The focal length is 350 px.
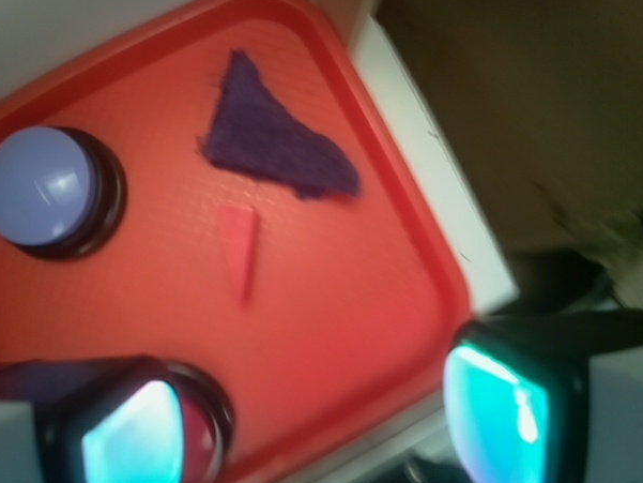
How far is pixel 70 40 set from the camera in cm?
20.1

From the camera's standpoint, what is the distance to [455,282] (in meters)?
0.24

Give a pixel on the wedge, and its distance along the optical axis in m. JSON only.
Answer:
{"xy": [242, 252], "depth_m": 0.211}

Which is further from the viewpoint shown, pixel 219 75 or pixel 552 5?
pixel 219 75

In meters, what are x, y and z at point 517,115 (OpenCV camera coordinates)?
(0.134, -0.086, 0.239)

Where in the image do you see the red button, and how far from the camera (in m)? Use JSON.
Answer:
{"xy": [204, 439], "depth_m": 0.198}

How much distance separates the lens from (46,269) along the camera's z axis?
215 millimetres

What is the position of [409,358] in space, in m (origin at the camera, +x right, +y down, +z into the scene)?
(0.061, 0.081, 0.243)

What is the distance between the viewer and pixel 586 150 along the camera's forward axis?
0.709ft

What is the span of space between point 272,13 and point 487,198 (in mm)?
208

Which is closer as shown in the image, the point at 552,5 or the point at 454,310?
the point at 552,5

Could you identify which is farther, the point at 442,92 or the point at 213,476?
the point at 442,92

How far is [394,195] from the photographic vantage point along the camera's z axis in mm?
244

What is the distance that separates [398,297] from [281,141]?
130mm

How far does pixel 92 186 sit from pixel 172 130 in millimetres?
63

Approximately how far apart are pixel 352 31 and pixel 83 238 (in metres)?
0.21

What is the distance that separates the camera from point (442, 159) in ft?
0.84

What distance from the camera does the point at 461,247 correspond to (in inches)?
10.01

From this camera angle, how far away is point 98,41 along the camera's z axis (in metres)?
0.21
